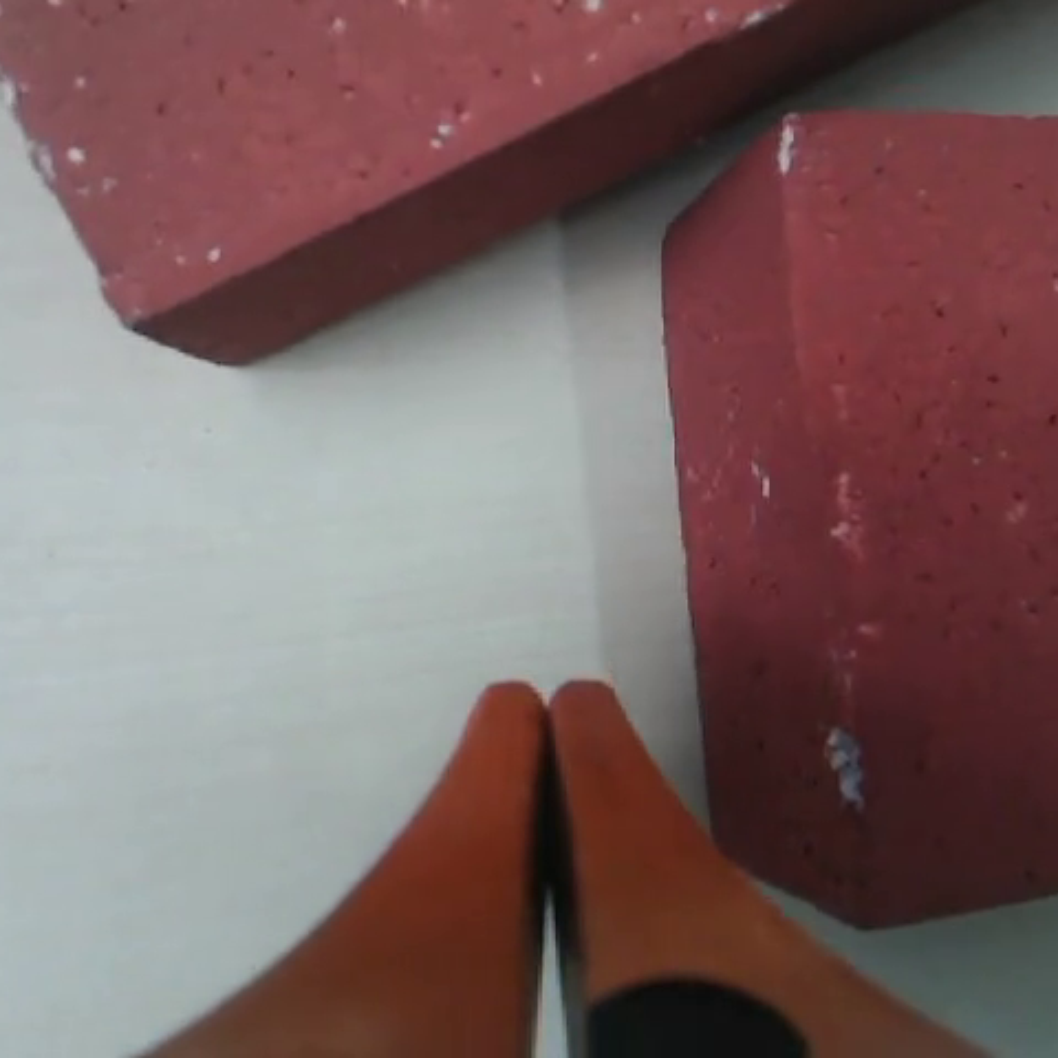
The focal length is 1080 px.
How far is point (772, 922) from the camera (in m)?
0.073
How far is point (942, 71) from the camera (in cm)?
23.2
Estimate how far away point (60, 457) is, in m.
0.175
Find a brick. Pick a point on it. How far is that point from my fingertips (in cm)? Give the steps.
Where the fingertips would meet: at (550, 768), depth: about 12.0 cm
Brick: at (957, 329), depth: about 15.7 cm
Forward = object depth - fingertip depth = 15.7 - 12.0 = 3.7 cm
Right of the fingertips: about 5.9 cm
Down from the fingertips: about -5.3 cm
Straight-line distance = sqrt(forward^2 + right^2 + down^2) = sqrt(3.7^2 + 5.9^2 + (-5.3)^2) = 8.8 cm
